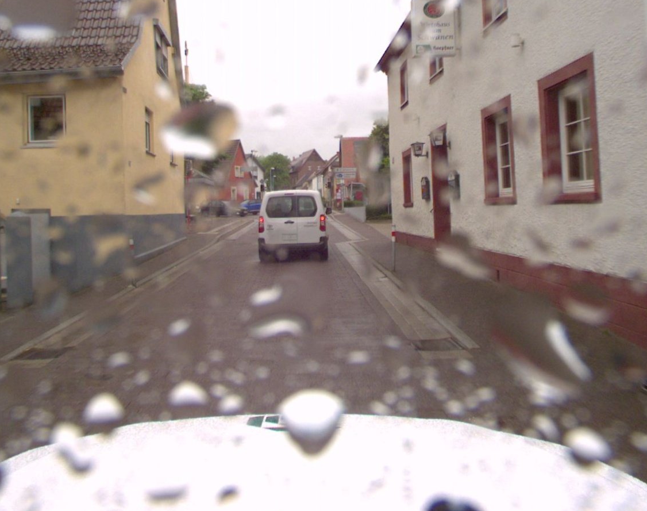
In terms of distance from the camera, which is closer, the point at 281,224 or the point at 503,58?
the point at 503,58

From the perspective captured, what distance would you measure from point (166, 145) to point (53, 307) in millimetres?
9462

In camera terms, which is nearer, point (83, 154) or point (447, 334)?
point (447, 334)

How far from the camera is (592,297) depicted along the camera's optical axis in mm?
6495

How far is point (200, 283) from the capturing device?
1093 cm

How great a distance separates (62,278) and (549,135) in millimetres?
8263

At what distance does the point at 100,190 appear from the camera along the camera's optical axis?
40.3ft

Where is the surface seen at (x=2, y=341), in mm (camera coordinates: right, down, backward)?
(-3804, 990, -6464)

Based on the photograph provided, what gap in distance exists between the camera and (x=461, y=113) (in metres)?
10.6

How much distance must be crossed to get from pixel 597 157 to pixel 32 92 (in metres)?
11.5

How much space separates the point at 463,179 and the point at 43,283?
25.9ft

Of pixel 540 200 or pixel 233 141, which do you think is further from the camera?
pixel 233 141

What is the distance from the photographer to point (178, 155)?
19379 millimetres

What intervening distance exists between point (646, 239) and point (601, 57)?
2.37 metres

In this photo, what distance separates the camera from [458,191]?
1096 centimetres

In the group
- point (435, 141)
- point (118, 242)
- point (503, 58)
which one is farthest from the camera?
point (435, 141)

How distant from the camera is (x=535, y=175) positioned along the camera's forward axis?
25.0ft

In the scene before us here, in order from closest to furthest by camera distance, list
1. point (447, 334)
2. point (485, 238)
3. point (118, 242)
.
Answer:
point (447, 334) → point (485, 238) → point (118, 242)

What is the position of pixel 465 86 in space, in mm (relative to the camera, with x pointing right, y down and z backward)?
(2620, -3117, -10280)

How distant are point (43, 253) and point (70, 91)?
446cm

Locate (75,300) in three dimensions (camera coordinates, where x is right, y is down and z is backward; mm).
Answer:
(-4147, 725, -9169)

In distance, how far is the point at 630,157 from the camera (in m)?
5.28

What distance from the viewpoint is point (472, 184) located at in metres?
10.3
